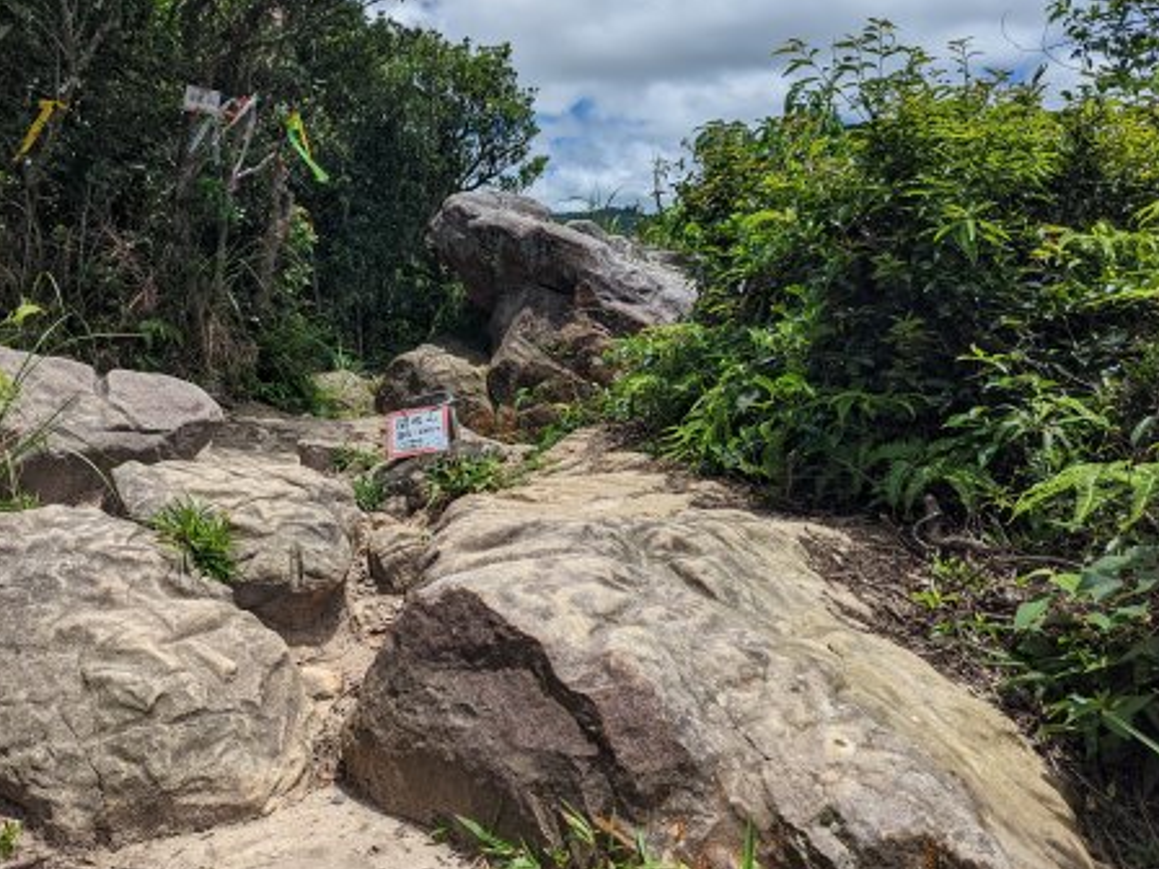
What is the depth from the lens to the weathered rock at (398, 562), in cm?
378.3
